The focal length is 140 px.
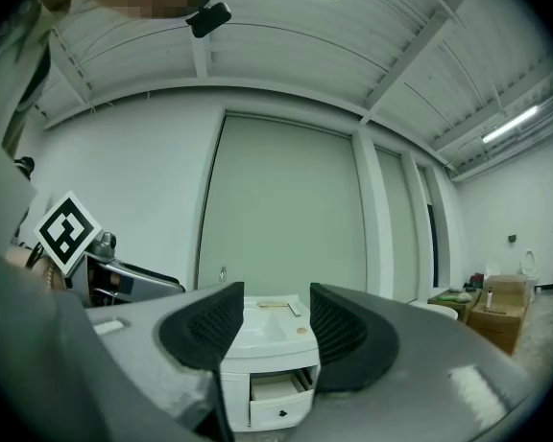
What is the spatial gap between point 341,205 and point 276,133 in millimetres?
969

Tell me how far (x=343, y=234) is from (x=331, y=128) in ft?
3.92

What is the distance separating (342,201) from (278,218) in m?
0.67

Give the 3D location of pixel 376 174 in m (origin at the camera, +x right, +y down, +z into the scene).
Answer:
(1.070, -0.478, 1.333)

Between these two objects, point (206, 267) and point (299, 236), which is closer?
point (206, 267)

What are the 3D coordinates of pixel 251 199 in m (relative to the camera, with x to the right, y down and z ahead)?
(-0.205, -0.170, 1.152)

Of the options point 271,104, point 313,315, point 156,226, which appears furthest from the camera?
point 271,104

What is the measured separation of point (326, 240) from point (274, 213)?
0.52m

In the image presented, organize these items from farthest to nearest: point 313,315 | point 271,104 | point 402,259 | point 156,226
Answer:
point 402,259 > point 271,104 > point 156,226 > point 313,315

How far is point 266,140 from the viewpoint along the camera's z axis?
128.8 cm

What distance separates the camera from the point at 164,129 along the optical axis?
3.094ft

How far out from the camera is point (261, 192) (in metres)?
1.18

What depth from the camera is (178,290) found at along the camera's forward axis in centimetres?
20.0

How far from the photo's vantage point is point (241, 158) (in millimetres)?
1199

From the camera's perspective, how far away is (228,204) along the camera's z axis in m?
1.11

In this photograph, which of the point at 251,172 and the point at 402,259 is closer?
the point at 251,172

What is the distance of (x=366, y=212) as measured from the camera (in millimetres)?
1359

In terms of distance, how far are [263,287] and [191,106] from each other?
1737 millimetres

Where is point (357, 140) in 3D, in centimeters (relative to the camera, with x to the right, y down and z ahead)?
(96.0, -93.4, 144.3)

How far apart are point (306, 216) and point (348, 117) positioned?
1.30m

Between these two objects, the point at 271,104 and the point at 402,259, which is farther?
the point at 402,259

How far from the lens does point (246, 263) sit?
1058 millimetres

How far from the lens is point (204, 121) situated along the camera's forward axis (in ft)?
3.38
